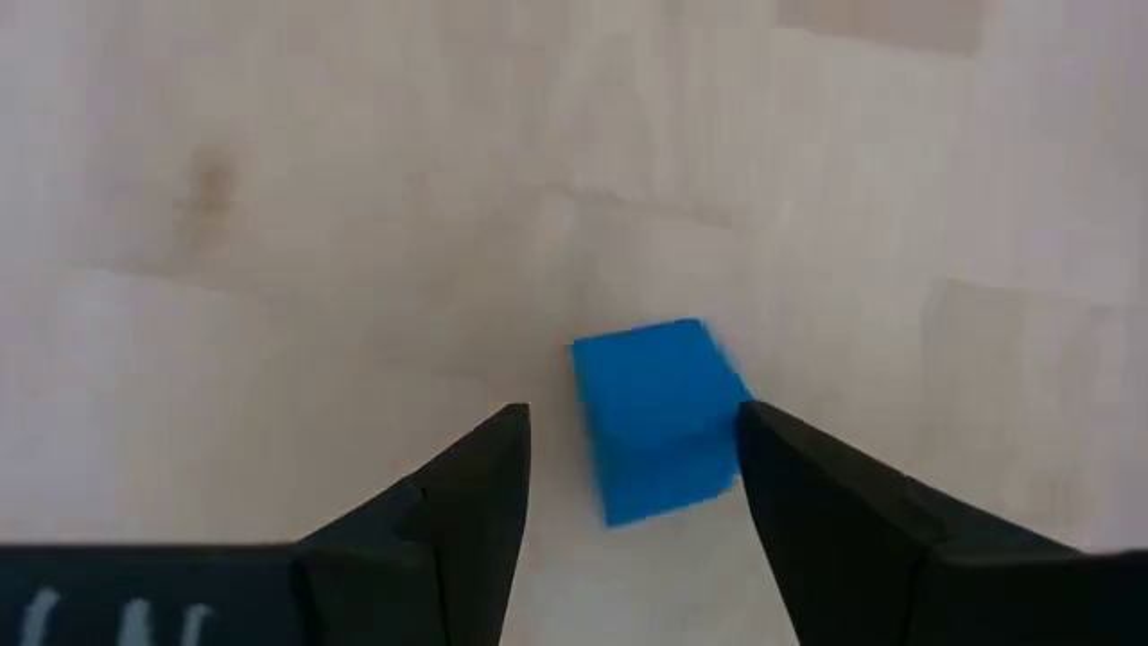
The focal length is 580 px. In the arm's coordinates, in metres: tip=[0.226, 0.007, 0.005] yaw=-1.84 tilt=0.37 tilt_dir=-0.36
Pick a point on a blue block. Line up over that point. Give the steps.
Blue block: at (664, 392)
Spot straight below the gripper: (631, 426)
Error right in the picture ≈ 0.008 m
Error up in the picture ≈ 0.006 m
Picture right, in the arm's axes = (cos(yaw), sin(yaw)) = (cos(-1.84), sin(-1.84)) = (-0.266, -0.964)
Picture up, in the arm's axes = (-sin(yaw), cos(yaw)) = (0.964, -0.266)
Move = error right * picture right + error up * picture up = 0.008 * (-0.266, -0.964) + 0.006 * (0.964, -0.266) = (0.004, -0.009) m
New position = tip + move = (0.226, 0.007) + (0.004, -0.009) = (0.230, -0.002) m
Distance to move = sqrt(0.004^2 + (-0.009)^2) = 0.010 m
Lined up before the move (within 0.02 m)? 0.010 < 0.02, so yes
